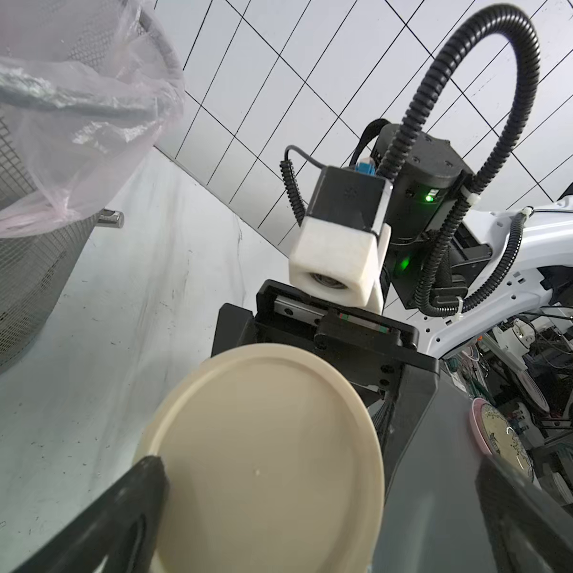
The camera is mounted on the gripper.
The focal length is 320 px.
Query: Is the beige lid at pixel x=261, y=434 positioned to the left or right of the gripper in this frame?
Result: left
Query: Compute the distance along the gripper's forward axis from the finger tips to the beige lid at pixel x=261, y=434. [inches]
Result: 0.5
